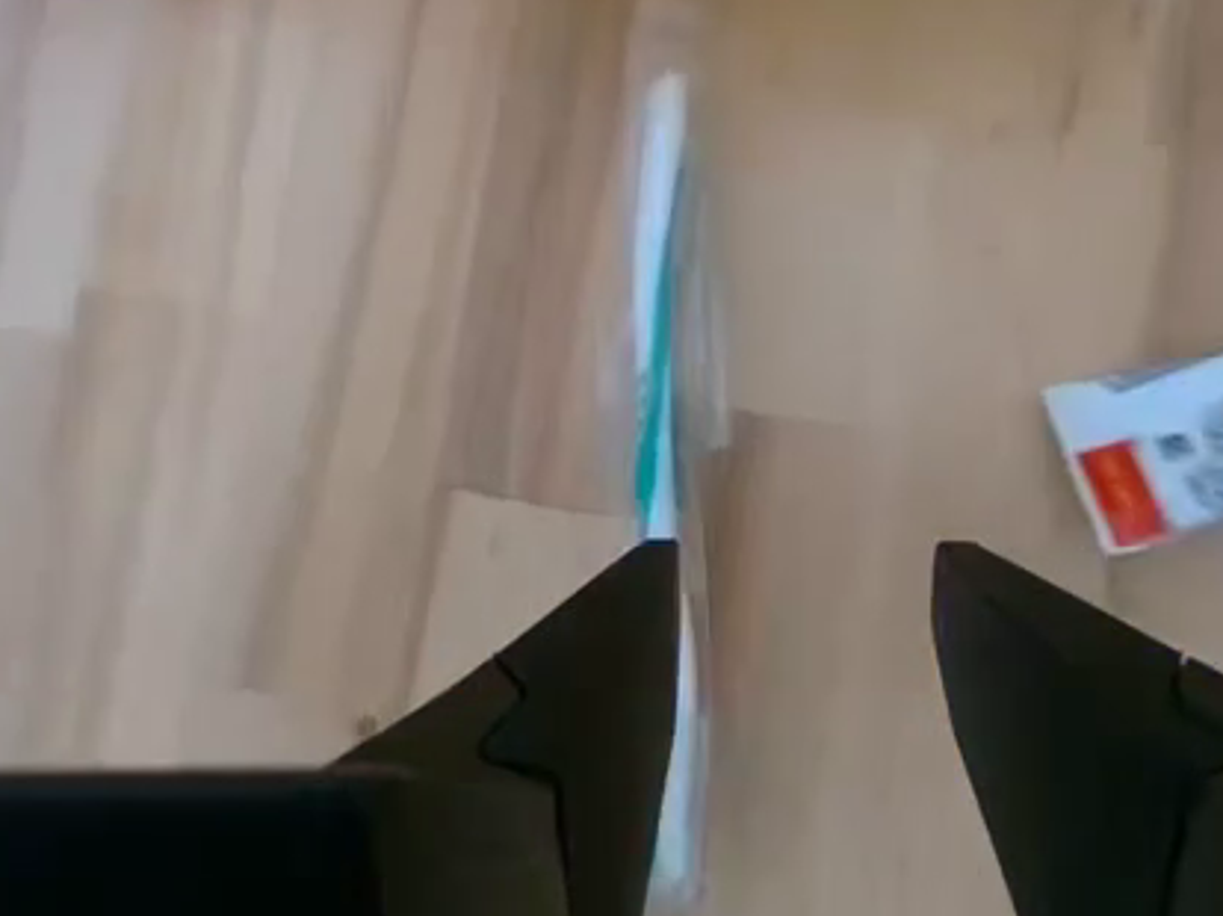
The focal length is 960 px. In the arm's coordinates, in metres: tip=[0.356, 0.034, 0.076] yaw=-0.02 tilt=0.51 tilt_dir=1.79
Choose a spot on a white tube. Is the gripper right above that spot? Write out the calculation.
White tube: pixel (1194, 441)
Where the gripper would land: (833, 581)
Gap right in the image ≈ 0.065 m
Gap up in the image ≈ 0.025 m
Image right, in the arm's axes = (cos(yaw), sin(yaw)) = (cos(-0.02), sin(-0.02)) = (1.000, -0.020)
Image up, in the arm's axes = (-sin(yaw), cos(yaw)) = (0.020, 1.000)
Move = gap right · image right + gap up · image up = 0.065 · (1.000, -0.020) + 0.025 · (0.020, 1.000) = (0.066, 0.024) m
Goal = tip + move = (0.356, 0.034) + (0.066, 0.024) = (0.422, 0.058) m
Length of the move = √(0.066² + 0.024²) = 0.070 m
Lined up (within 0.02 m)? 0.070 ≥ 0.02, so no
